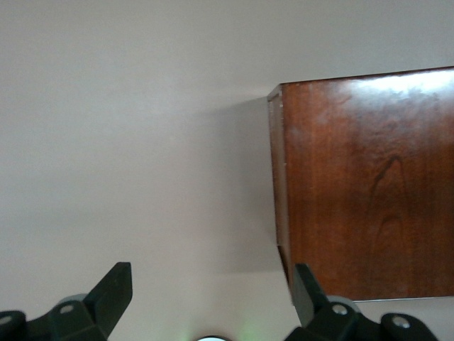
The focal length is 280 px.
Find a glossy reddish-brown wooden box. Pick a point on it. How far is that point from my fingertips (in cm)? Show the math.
Where the fingertips would meet: pixel (211, 277), depth: about 16.4 cm
Glossy reddish-brown wooden box: pixel (363, 145), depth: about 38.7 cm
Ahead = object depth - fingertip depth = 38.7 - 16.4 = 22.3 cm
Right of the fingertips: about 20.0 cm
Down from the fingertips: about -10.2 cm
Distance = sqrt(ahead^2 + right^2 + down^2) = sqrt(22.3^2 + 20.0^2 + (-10.2)^2) = 31.6 cm
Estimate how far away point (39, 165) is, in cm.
64.1
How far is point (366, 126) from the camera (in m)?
0.38
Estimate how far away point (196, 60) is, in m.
0.58
